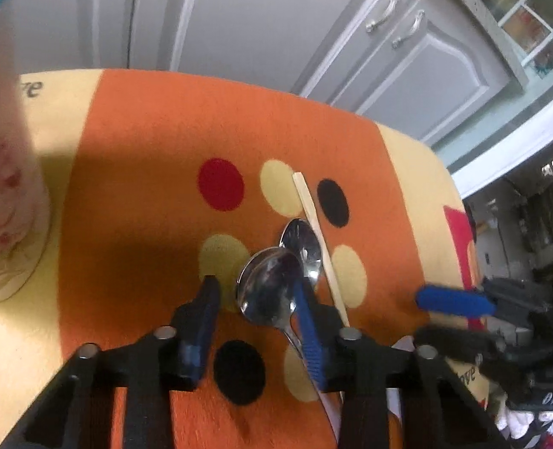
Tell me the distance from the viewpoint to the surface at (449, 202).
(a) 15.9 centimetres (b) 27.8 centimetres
(b) 27.8 centimetres

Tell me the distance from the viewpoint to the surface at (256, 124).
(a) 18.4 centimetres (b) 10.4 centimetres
(a) 18.4 centimetres

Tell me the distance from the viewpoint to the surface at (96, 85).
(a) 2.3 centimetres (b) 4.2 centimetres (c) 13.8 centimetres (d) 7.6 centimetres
(c) 13.8 centimetres

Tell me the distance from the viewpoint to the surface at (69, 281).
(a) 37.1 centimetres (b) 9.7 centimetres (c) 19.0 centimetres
(b) 9.7 centimetres

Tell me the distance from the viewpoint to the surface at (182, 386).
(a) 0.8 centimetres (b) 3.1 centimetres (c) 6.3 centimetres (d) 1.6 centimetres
(c) 6.3 centimetres

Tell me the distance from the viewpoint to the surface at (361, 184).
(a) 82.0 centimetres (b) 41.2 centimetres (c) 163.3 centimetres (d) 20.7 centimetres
(d) 20.7 centimetres

